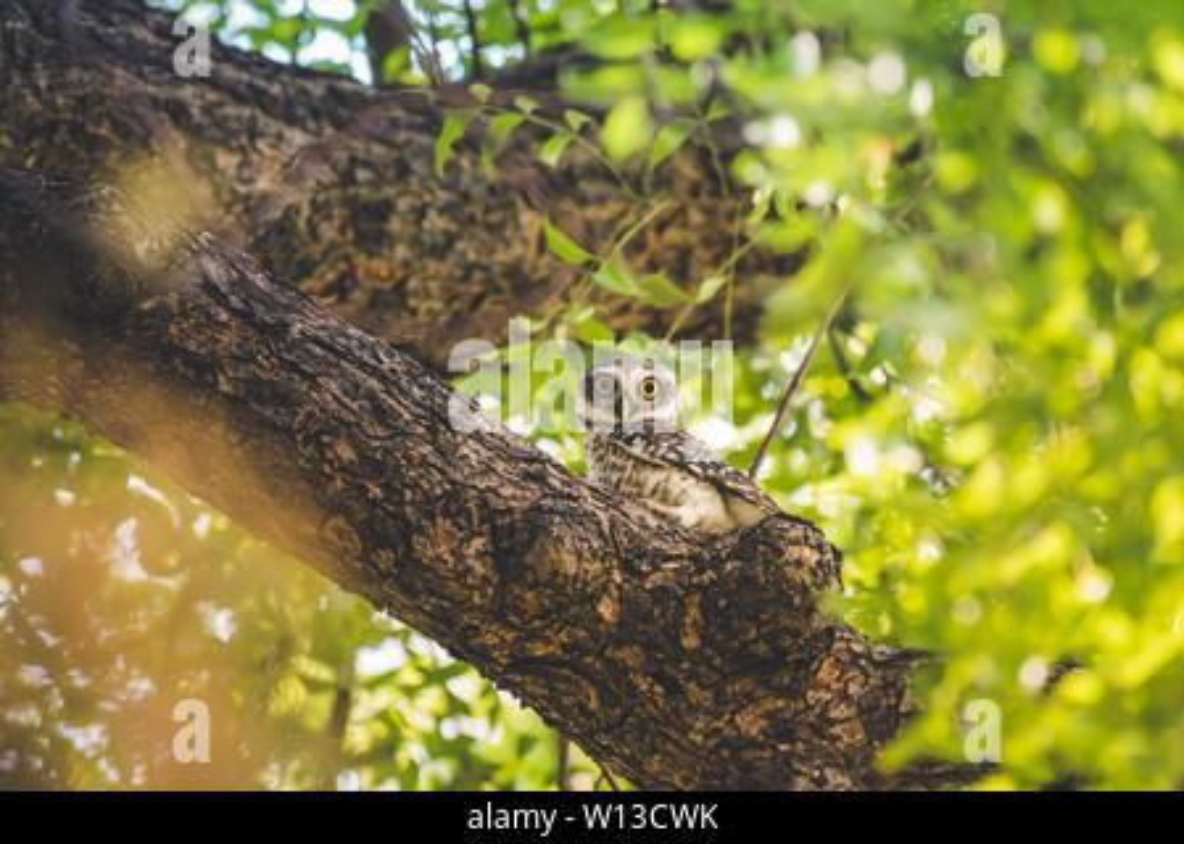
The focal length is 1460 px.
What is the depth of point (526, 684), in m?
0.725
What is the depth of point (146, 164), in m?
0.864
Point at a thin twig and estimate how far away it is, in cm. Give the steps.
Pixel: (795, 383)
Edges: (750, 476), (845, 288)
Apparent size = sqrt((845 - 750)**2 + (476 - 288)**2) = 211 px
Real size ~ 11.5 cm
Distance from the camera = focal length * real size / apparent size = 1460 * 11.5 / 211 = 79.6 cm
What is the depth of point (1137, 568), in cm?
54.0
